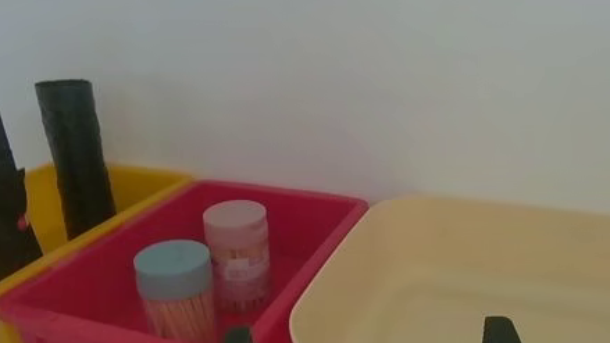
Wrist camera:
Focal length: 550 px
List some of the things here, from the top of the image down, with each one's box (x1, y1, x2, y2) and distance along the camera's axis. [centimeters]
- black cylinder: [35, 79, 115, 239]; 46.9 cm
- toothpick container: [203, 200, 270, 312]; 40.9 cm

